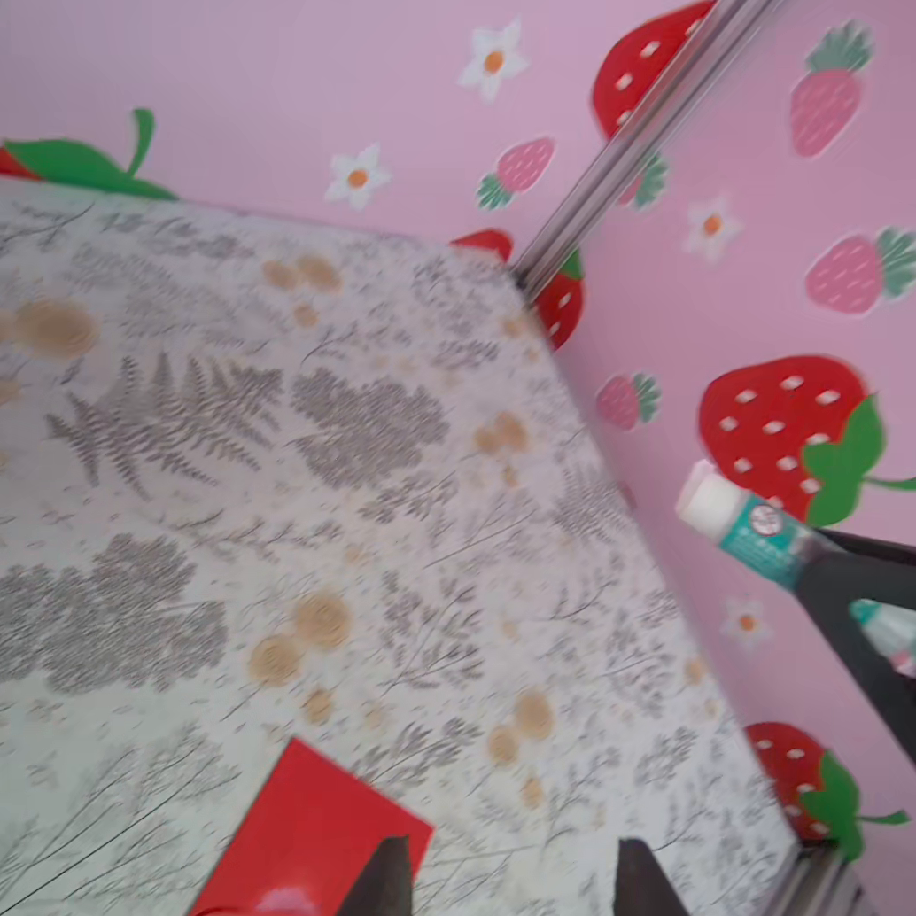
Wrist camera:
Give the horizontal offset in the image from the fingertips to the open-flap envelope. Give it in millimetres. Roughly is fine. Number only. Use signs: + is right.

-118

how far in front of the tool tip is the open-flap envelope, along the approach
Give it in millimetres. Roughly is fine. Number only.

162

